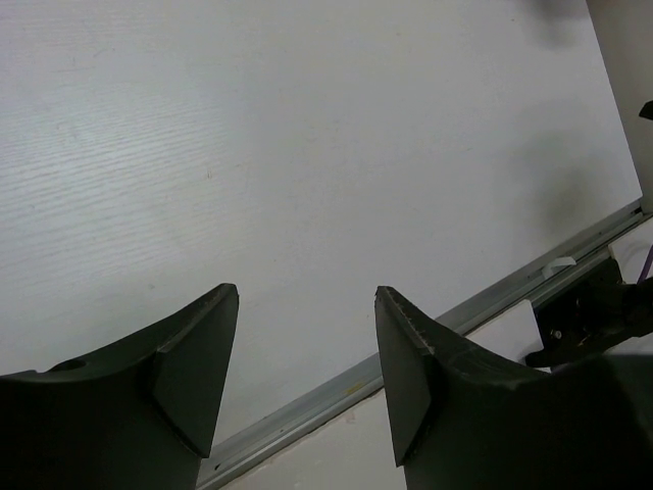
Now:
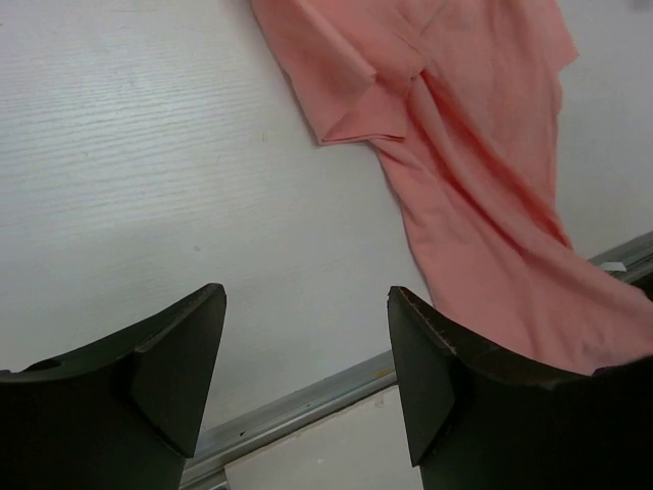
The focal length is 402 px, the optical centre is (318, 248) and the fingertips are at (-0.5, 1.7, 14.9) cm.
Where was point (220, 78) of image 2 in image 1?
[161, 123]
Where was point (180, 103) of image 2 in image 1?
[123, 150]
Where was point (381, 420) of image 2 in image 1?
[353, 436]
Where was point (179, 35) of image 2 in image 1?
[117, 88]
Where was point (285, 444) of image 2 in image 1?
[258, 472]
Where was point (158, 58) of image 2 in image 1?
[99, 111]
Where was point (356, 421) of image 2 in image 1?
[329, 440]
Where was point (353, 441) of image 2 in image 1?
[328, 461]
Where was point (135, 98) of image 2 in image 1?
[79, 150]
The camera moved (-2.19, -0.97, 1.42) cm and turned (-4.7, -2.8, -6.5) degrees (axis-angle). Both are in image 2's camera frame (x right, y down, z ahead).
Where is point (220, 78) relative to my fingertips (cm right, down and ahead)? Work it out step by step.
Same point in image 1: (161, 123)
Lens distortion: small
Without the rotation = (161, 123) rotated by (4.7, 2.8, 6.5) degrees = (196, 72)
Disparity in x = 196 - 220 = -24 px
Pixels from centre = 196 - 318 = -122 px
Depth = (focal length × move right - pixels from centre × move ahead) / disparity = (402 × (-2.19) - (-122) × 1.42) / (-24) = (-880.38 - (-173.24)) / (-24) = -707.14 / (-24) = 29.5 cm
Right of the camera ≈ -7.3 cm
Down from the camera ≈ -12.6 cm
Offset = (right, down, depth) - fingertips = (-7.3, -12.6, 29.5) - (-0.5, 1.7, 14.9) = (-6.8, -14.3, 14.6) cm
Between the fingers? no
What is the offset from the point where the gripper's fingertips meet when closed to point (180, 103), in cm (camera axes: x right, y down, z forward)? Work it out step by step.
Same point in image 1: (123, 150)
Lens distortion: small
Without the rotation = (123, 150) rotated by (4.7, 2.8, 6.5) degrees = (156, 96)
Disparity in x = 156 - 180 = -24 px
Pixels from centre = 156 - 318 = -162 px
Depth = (focal length × move right - pixels from centre × move ahead) / disparity = (402 × (-2.19) - (-162) × 1.42) / (-24) = (-880.38 - (-230.04)) / (-24) = -650.34 / (-24) = 27.1 cm
Right of the camera ≈ -9.4 cm
Down from the camera ≈ -9.9 cm
Offset = (right, down, depth) - fingertips = (-9.4, -9.9, 27.1) - (-0.5, 1.7, 14.9) = (-8.9, -11.6, 12.2) cm
Between the fingers? no
